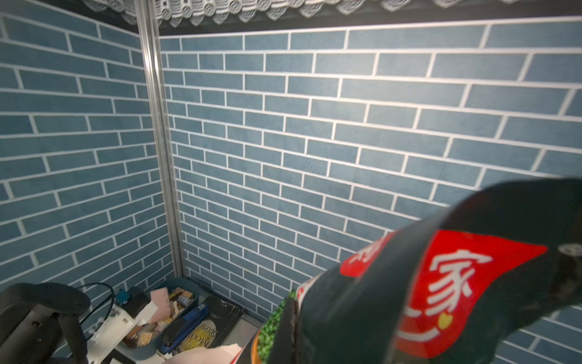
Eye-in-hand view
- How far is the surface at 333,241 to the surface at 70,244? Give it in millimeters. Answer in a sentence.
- The distance of the surface at 333,241 from the surface at 70,244 is about 691 millimeters.
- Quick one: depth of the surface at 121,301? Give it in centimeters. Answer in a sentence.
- Looking through the camera, the surface at 121,301 is about 27.5 centimeters away.
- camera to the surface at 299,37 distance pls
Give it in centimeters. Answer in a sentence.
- The surface at 299,37 sits 44.3 centimeters from the camera.
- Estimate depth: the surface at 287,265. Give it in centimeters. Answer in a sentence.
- Looking through the camera, the surface at 287,265 is about 63.0 centimeters away.
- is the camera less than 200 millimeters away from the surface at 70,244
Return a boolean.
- false
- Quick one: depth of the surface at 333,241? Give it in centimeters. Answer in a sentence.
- Looking through the camera, the surface at 333,241 is about 54.2 centimeters away.
